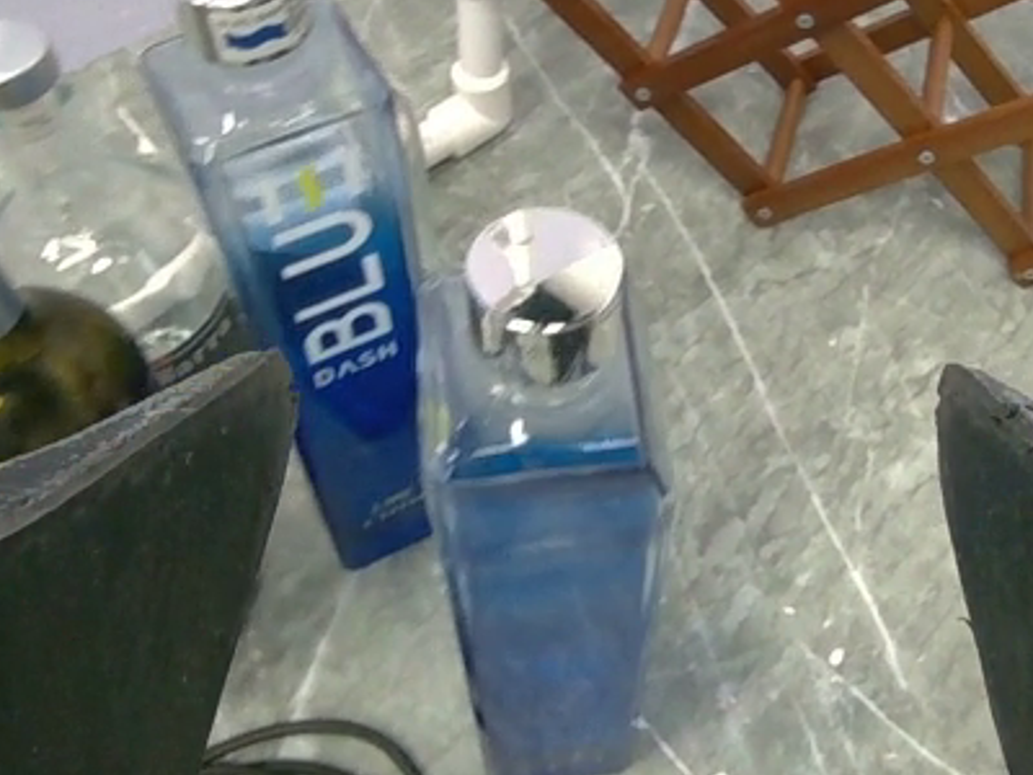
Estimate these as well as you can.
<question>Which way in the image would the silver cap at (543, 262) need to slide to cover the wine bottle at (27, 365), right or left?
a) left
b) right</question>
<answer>a</answer>
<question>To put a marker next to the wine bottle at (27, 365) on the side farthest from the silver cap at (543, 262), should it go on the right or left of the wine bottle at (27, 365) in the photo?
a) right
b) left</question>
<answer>b</answer>
